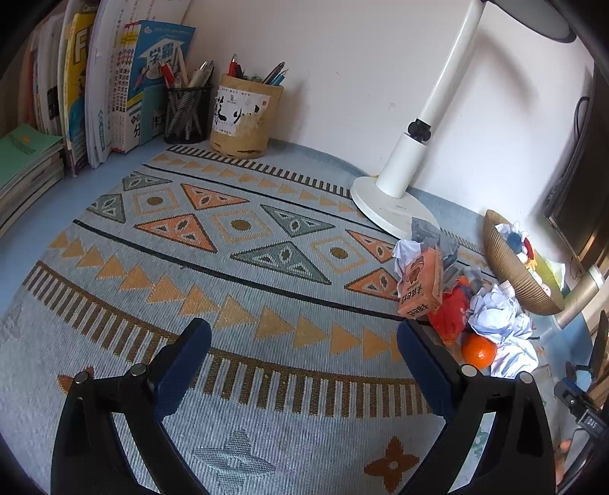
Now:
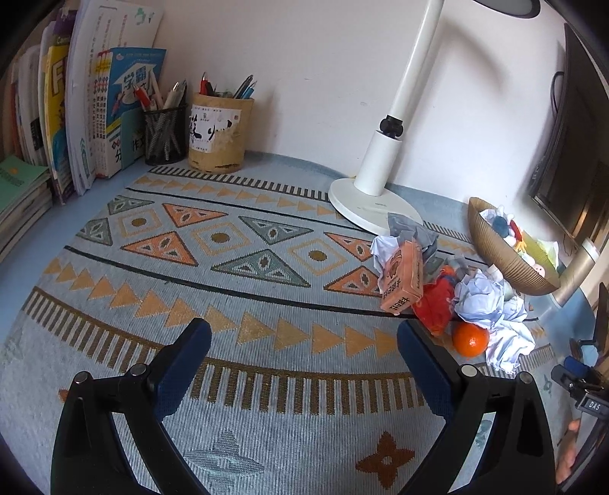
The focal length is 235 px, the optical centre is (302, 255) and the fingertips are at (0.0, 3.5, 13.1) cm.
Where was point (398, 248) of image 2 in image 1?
[420, 254]
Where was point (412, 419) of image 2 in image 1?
[420, 425]
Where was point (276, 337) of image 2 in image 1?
[296, 334]
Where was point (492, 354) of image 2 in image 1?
[497, 368]
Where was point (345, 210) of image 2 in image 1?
[367, 209]
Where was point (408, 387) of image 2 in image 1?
[418, 393]
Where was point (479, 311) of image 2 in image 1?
[492, 325]
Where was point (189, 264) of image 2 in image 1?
[207, 250]
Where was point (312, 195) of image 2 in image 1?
[334, 191]
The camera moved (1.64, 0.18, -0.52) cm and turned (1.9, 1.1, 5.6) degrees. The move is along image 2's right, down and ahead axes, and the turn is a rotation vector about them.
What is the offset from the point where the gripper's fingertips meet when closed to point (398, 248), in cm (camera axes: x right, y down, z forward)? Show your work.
Match in image 1: (420, 254)
Lens distortion: too large to triangulate
Depth by eye ~ 20.7 cm
Right of the camera ~ 9.0 cm
Down from the camera ~ -0.6 cm
From the fingertips = (right, down, depth) - fingertips = (9.0, -0.6, 20.7) - (0.0, 3.5, 13.1) = (9.0, -4.1, 7.6) cm
Is that point where the fingertips would close? no
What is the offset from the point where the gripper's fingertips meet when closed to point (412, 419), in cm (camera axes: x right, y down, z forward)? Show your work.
Match in image 1: (420, 425)
Lens distortion: too large to triangulate
Depth by eye ~ 12.4 cm
Right of the camera ~ 7.9 cm
Down from the camera ~ 11.8 cm
From the fingertips = (right, down, depth) - fingertips = (7.9, 11.8, 12.4) - (0.0, 3.5, 13.1) = (7.9, 8.3, -0.7) cm
Is that point where the fingertips would close? no
